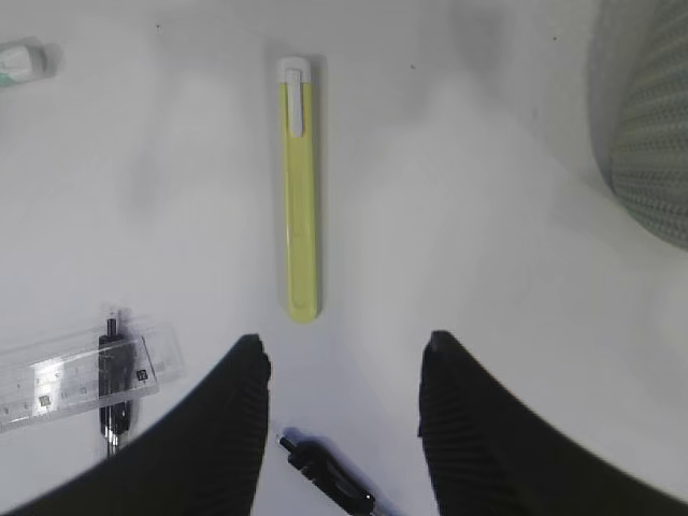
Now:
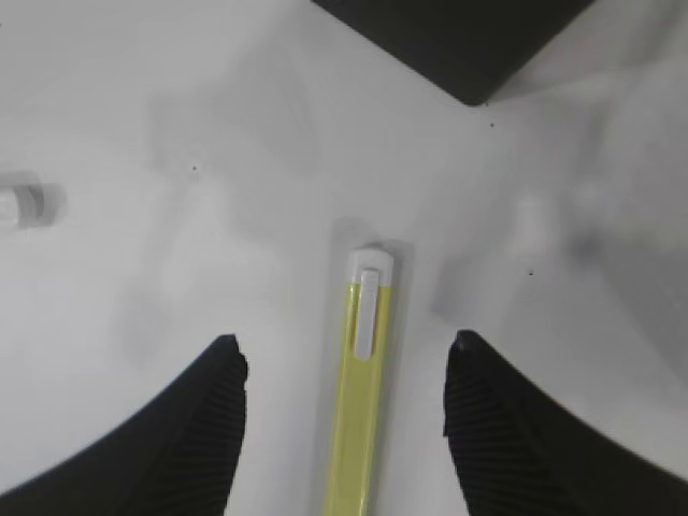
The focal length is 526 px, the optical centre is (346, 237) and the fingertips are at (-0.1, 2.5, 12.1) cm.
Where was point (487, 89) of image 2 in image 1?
out of view
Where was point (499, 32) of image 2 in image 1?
out of view
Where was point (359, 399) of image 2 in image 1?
[299, 167]
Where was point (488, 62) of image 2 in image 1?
out of view
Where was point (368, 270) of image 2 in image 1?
[291, 70]
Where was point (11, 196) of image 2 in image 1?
[23, 50]
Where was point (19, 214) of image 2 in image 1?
[31, 65]
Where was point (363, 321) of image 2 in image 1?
[293, 109]
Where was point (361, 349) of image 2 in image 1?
[295, 128]
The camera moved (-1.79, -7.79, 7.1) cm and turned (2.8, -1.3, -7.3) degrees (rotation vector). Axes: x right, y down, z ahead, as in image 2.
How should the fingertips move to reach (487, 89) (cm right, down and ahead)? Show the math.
In image 1: out of view, so can't triangulate
Depth by eye ≈ 15.8 cm
Right of the camera = (x − centre x) × depth ÷ focal length = (487 − 346) × 15.8 ÷ 526 = 4.2 cm
Down from the camera = (y − centre y) × depth ÷ focal length = (89 − 237) × 15.8 ÷ 526 = -4.4 cm
From the fingertips = (right, down, depth) − fingertips = (4.2, -4.4, 15.8) − (-0.1, 2.5, 12.1) = (4.3, -6.9, 3.7) cm
If I closed now, would that point be between the fingertips? no
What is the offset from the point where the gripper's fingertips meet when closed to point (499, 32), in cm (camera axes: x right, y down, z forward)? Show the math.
In image 1: out of view, so can't triangulate
Depth by eye ≈ 11.9 cm
Right of the camera = (x − centre x) × depth ÷ focal length = (499 − 346) × 11.9 ÷ 526 = 3.5 cm
Down from the camera = (y − centre y) × depth ÷ focal length = (32 − 237) × 11.9 ÷ 526 = -4.6 cm
From the fingertips = (right, down, depth) − fingertips = (3.5, -4.6, 11.9) − (-0.1, 2.5, 12.1) = (3.6, -7.1, -0.2) cm
If I closed now, would that point be between the fingertips? no
